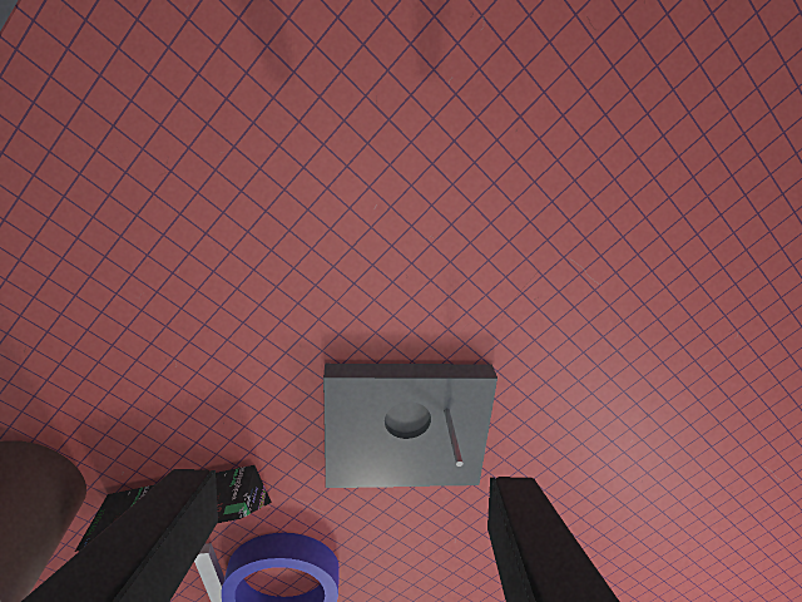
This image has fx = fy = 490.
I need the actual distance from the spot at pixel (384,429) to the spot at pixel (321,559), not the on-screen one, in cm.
15.0
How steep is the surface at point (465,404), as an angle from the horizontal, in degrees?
0
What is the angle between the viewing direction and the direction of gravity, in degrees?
27
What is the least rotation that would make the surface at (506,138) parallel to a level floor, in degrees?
0
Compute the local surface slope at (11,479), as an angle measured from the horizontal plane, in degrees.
89
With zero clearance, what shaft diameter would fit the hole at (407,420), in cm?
3.4
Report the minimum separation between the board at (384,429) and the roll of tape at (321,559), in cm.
7.6
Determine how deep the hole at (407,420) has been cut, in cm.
0.7
